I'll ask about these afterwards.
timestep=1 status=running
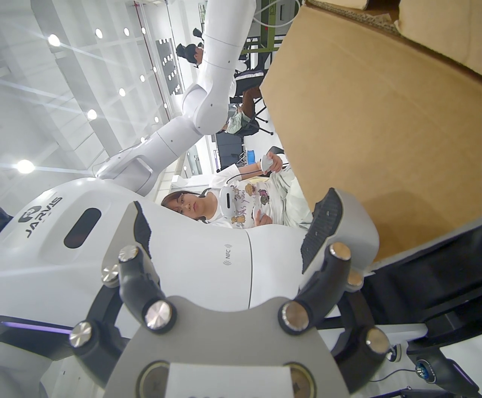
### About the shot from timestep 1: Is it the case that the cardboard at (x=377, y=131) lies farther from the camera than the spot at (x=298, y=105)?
nope

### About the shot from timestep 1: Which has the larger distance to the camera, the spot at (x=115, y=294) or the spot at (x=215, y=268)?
the spot at (x=215, y=268)

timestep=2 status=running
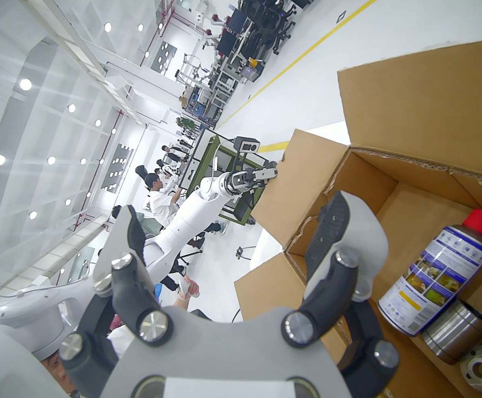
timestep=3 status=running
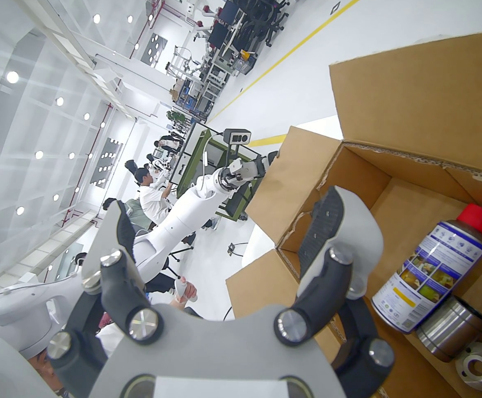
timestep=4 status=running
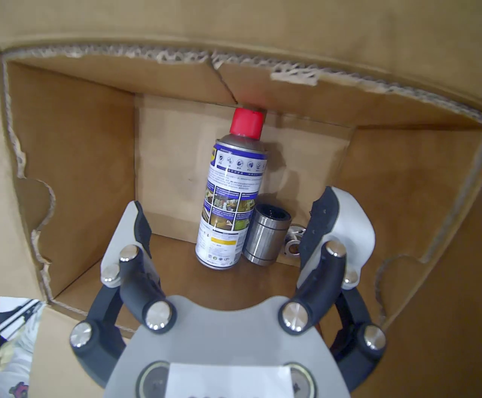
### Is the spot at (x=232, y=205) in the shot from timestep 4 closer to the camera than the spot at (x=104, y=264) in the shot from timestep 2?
nope

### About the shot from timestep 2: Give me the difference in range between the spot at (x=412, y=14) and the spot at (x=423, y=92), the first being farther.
1015 millimeters

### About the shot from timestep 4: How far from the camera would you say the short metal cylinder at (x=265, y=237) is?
223 millimeters

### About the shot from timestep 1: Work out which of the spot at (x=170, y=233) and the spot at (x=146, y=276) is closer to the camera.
the spot at (x=146, y=276)

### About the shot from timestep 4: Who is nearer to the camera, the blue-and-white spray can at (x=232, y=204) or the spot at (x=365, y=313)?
the spot at (x=365, y=313)

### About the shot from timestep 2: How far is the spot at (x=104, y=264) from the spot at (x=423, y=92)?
307 millimeters

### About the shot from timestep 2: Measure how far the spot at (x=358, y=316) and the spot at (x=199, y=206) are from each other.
555 millimeters

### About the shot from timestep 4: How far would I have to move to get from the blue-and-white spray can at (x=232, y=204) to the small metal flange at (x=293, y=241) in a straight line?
117 millimeters

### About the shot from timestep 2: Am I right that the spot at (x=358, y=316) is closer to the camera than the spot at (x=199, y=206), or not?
yep

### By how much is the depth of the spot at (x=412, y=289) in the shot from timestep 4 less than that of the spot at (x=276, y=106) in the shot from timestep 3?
2430 millimeters

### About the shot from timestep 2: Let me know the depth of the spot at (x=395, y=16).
1344 millimeters

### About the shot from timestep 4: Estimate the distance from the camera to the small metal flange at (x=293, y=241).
252 millimeters

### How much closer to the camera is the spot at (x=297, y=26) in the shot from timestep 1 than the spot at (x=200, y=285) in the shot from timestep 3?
2210 millimeters

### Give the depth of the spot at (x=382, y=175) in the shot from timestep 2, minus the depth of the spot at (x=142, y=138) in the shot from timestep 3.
-5591 millimeters

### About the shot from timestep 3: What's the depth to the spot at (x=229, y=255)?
2156 millimeters

